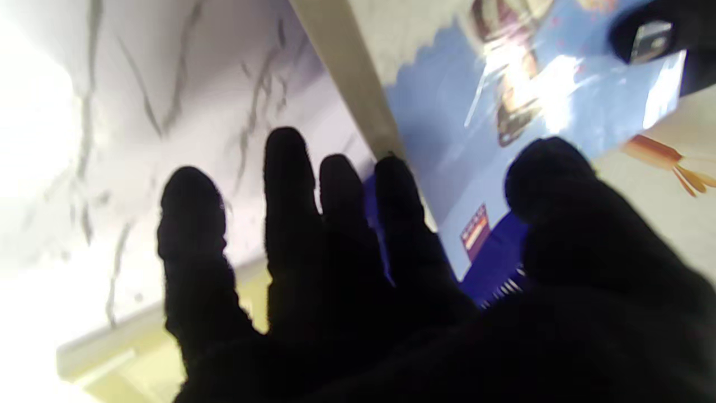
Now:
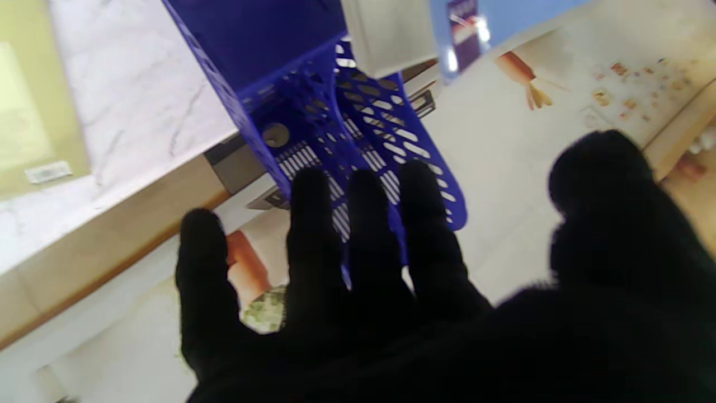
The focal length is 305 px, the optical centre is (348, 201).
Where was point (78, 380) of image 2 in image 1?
out of view
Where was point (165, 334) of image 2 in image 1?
out of view
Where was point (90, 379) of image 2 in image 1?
out of view
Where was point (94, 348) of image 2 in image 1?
out of view
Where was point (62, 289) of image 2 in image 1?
out of view
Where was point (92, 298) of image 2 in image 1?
out of view
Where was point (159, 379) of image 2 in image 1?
out of view
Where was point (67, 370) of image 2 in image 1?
out of view
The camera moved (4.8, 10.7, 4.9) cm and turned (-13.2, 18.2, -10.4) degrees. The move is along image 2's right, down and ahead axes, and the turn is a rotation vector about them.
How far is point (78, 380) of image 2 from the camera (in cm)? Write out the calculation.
In image 1: out of view, so can't triangulate
Depth ≈ 51.3 cm
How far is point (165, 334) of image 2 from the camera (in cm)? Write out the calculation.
In image 1: out of view, so can't triangulate
Depth ≈ 53.2 cm
